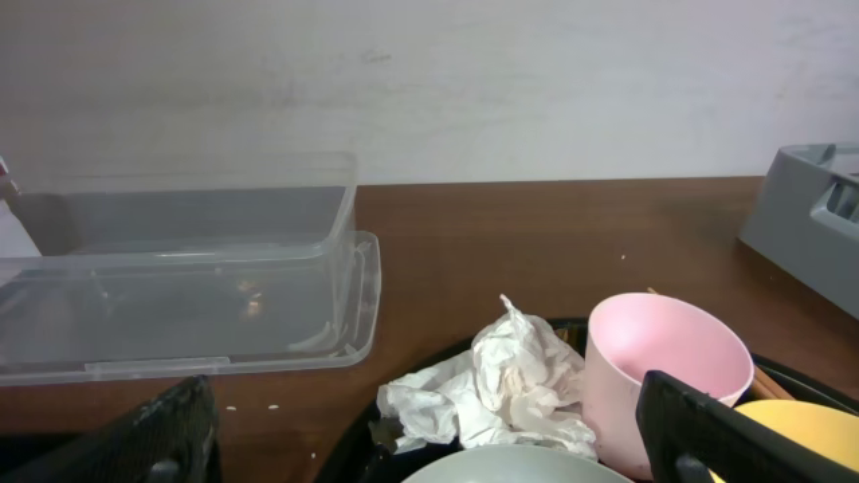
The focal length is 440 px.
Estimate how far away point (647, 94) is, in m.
0.575
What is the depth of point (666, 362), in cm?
26.2
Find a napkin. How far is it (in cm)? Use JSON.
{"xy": [497, 396], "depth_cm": 25.4}
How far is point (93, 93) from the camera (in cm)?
53.9
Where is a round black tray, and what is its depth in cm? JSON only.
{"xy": [356, 463], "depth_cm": 24.9}
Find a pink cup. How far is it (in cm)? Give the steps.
Position in the image: (651, 333)
Endpoints: (588, 424), (709, 314)
Apparent size = sqrt((709 - 588)**2 + (424 - 314)**2) = 164 px
Actual size ~ 9.1 cm
Depth = focal length * actual size / apparent size = 440 * 9.1 / 164 = 24.4 cm
